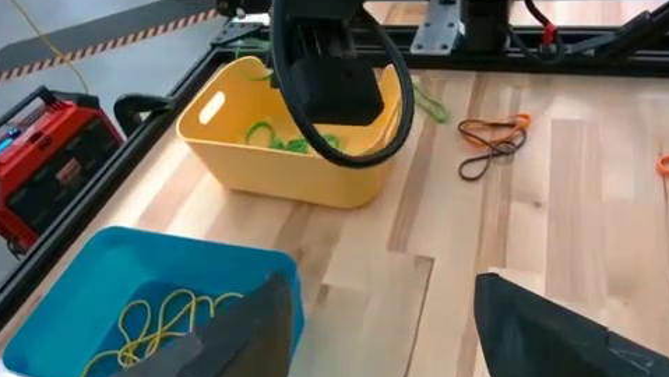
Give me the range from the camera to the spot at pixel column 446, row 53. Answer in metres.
I'd say 0.552 m.
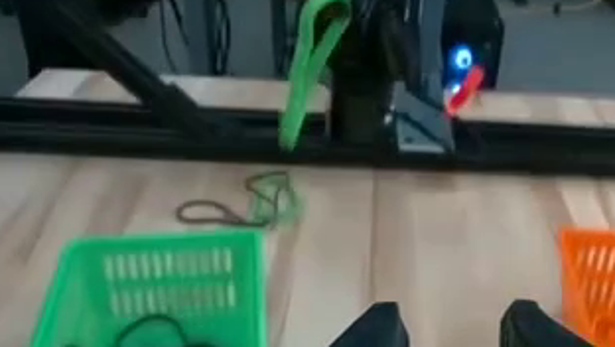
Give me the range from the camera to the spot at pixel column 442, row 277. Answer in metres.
I'd say 0.448 m.
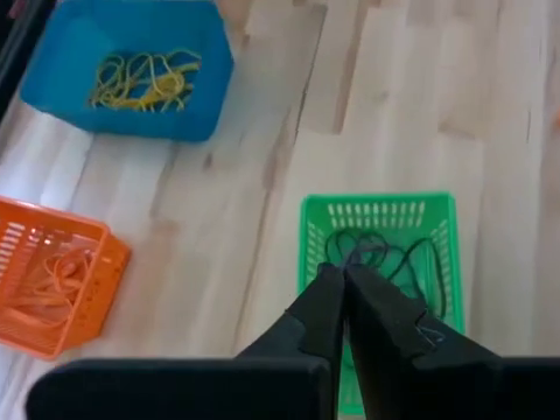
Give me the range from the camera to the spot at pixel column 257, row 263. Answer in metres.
I'd say 0.345 m.
